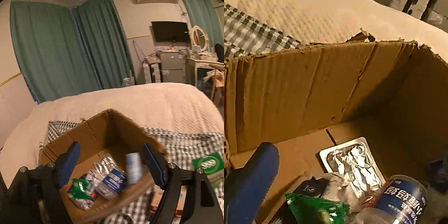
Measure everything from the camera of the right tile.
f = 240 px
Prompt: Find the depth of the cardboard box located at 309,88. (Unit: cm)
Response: 23.8

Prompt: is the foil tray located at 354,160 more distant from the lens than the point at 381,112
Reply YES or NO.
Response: NO

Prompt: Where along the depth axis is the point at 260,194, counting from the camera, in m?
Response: 0.093

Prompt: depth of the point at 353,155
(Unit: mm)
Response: 314

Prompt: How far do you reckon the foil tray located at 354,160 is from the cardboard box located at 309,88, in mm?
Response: 125

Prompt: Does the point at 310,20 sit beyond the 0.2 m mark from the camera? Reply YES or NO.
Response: YES

